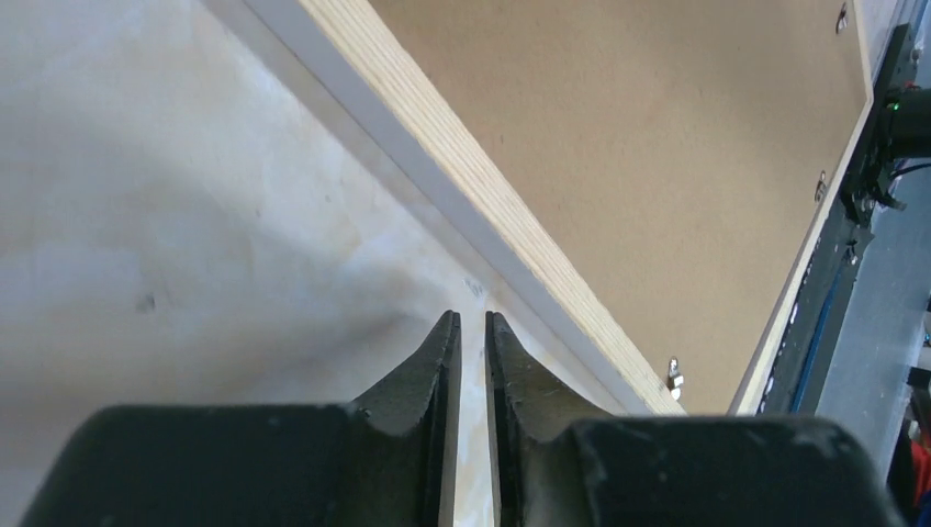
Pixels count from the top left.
The board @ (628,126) within 0.3 meters of the fingers' ends?
Answer:
yes
